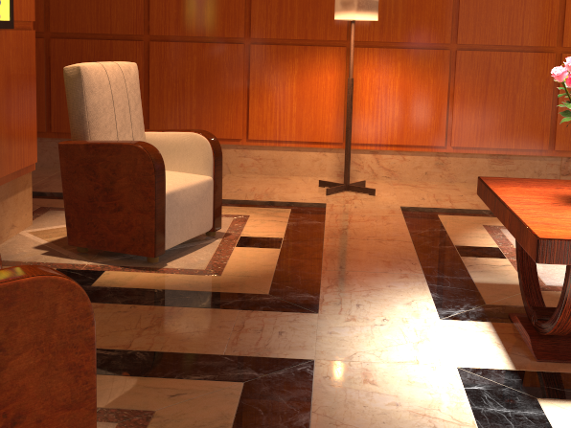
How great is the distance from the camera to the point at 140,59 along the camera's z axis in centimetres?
665

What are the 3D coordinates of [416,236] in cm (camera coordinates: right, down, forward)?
(76, 13, 495)

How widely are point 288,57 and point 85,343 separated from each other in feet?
15.8

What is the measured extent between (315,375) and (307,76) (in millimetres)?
4016

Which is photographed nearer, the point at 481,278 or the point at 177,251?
the point at 481,278

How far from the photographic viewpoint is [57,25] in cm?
664

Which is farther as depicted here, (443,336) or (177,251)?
(177,251)

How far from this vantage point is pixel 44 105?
678 centimetres

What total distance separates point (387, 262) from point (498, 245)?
0.80m

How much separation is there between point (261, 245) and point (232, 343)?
1.46 metres

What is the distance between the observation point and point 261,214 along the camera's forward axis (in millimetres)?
5385

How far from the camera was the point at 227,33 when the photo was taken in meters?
6.57

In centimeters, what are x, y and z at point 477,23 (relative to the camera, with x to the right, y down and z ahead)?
(147, -146, 644)

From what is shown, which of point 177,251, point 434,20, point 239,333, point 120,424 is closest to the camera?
point 120,424

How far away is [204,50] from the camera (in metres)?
6.61

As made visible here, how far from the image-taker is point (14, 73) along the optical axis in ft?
14.6

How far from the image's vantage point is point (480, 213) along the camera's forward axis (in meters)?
5.64

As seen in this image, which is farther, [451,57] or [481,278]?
[451,57]

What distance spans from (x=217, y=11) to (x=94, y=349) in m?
4.88

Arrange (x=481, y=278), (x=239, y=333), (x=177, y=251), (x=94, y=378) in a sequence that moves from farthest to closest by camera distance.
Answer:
1. (x=177, y=251)
2. (x=481, y=278)
3. (x=239, y=333)
4. (x=94, y=378)

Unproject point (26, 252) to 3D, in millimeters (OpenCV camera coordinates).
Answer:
(-1327, 195, 4361)

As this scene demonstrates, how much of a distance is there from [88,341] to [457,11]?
5.11 m

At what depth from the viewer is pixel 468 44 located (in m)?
6.49
